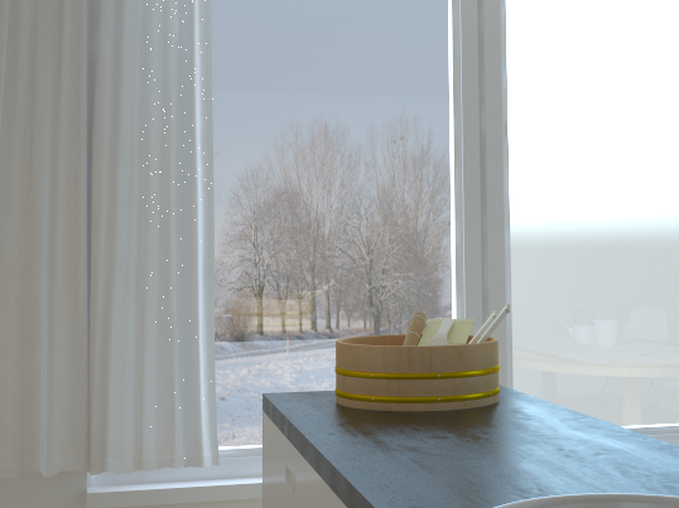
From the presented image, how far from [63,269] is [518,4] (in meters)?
1.88

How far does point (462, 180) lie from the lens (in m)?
4.02

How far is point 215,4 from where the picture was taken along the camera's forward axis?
3.89m

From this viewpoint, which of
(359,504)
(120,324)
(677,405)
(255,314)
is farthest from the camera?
(677,405)

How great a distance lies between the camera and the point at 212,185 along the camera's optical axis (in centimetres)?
377

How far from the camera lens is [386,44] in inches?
157

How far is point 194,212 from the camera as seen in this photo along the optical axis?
3.70 m

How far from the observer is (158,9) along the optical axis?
3.68 m

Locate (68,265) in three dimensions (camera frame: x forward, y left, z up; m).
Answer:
(3.64, 0.86, -0.03)

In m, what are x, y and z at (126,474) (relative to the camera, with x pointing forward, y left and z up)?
(3.80, 0.69, -0.72)

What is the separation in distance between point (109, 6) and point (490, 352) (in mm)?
1885

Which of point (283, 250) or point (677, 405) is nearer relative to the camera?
point (283, 250)

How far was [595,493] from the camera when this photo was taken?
1.57 metres

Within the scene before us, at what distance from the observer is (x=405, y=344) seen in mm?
2690

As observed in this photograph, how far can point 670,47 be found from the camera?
4202mm

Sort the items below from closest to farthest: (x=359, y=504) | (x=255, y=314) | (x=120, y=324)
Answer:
1. (x=359, y=504)
2. (x=120, y=324)
3. (x=255, y=314)

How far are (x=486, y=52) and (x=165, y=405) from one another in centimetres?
167

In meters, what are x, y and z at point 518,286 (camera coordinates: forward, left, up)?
(4.08, -0.65, -0.12)

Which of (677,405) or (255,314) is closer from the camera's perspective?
(255,314)

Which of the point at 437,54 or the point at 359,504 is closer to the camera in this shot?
the point at 359,504

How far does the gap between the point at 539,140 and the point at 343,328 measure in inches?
39.5

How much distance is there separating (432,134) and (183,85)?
0.91 meters

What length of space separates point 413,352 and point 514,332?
5.67 feet
